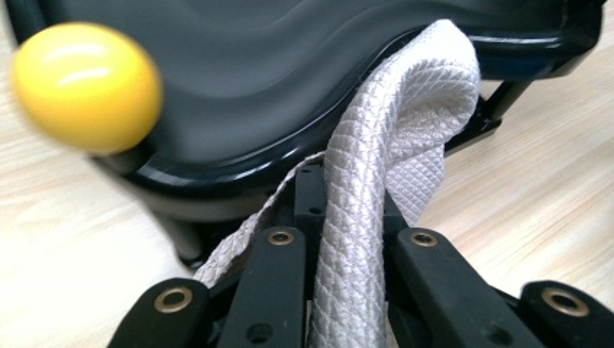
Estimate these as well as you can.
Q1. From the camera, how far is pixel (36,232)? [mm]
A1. 192 millimeters

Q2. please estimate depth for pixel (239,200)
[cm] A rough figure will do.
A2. 10 centimeters

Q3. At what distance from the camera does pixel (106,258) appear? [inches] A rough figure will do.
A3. 7 inches

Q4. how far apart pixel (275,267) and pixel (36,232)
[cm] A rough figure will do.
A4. 21 centimeters

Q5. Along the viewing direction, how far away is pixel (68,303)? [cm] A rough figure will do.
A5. 17 centimeters

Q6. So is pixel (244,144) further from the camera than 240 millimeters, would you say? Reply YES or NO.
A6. NO

